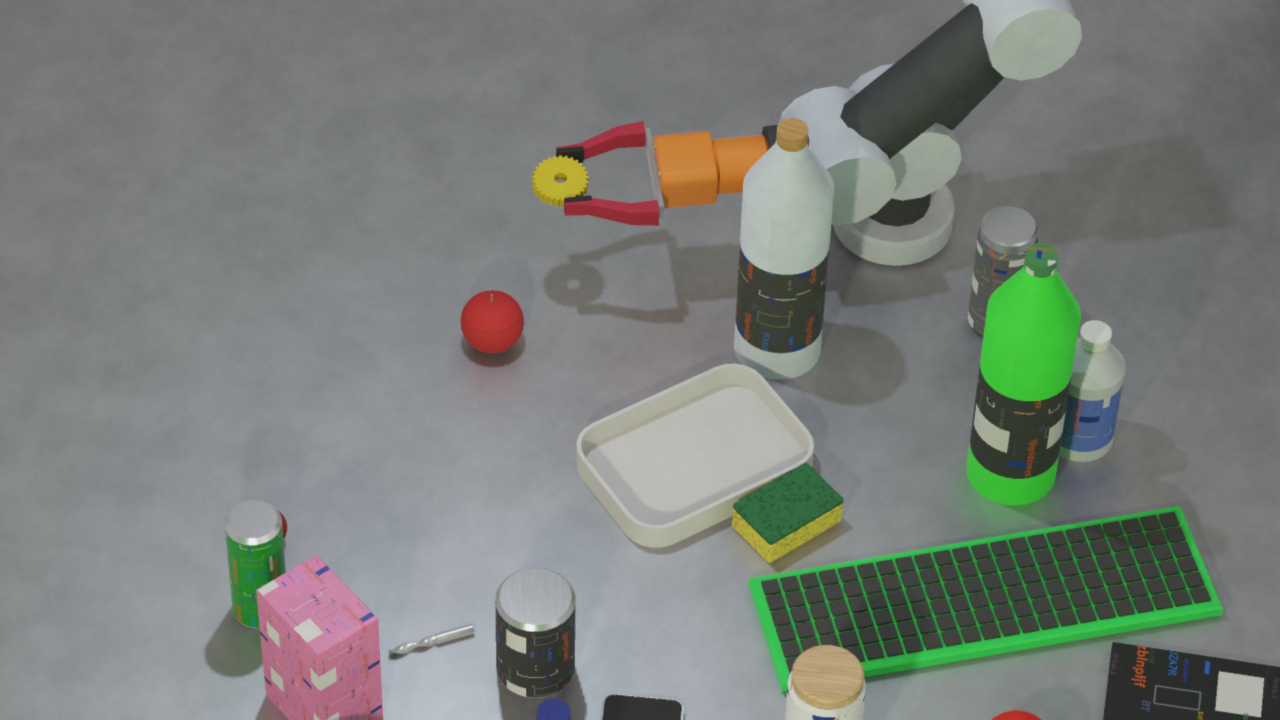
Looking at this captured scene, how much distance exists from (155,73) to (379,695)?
0.908m

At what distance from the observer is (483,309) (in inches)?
150.03

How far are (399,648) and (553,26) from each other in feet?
2.857

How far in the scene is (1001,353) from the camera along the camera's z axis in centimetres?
358.2

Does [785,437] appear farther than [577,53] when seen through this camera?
No

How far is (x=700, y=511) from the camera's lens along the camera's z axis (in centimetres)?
367.9

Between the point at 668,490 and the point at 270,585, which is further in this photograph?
the point at 668,490

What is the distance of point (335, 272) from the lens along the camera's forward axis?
3.919 m

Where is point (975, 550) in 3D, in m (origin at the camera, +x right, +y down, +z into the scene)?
(0.323, 0.183, 3.670)

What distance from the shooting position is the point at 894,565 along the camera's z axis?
3659 mm

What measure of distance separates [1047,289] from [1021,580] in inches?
11.75

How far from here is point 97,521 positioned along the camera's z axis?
3.693 m

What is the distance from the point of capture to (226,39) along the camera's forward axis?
414.5 centimetres

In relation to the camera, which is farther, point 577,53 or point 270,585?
point 577,53

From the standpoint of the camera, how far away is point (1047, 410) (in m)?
3.631

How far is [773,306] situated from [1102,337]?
1.069ft

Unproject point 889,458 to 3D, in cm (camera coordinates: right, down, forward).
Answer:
(24.6, 9.7, 376.7)
